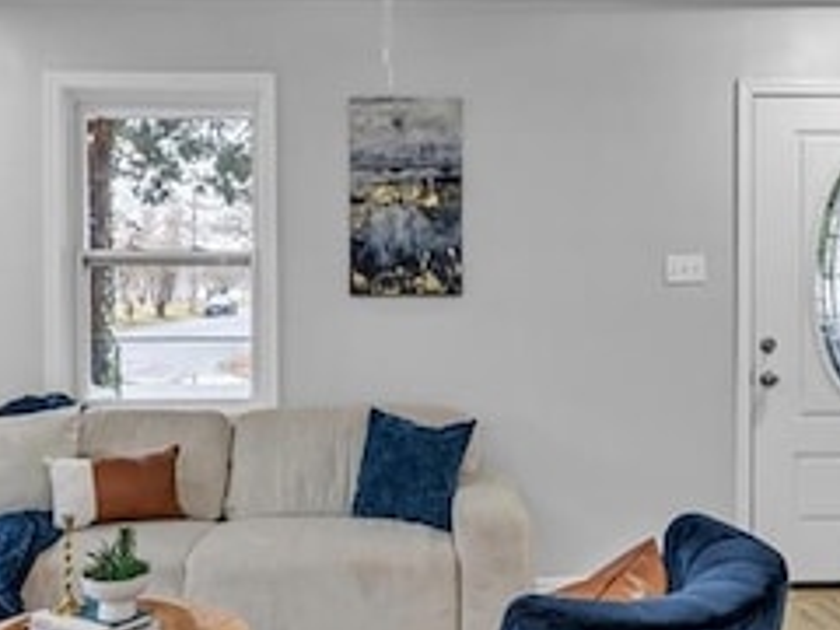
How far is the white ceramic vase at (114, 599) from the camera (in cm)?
239.8
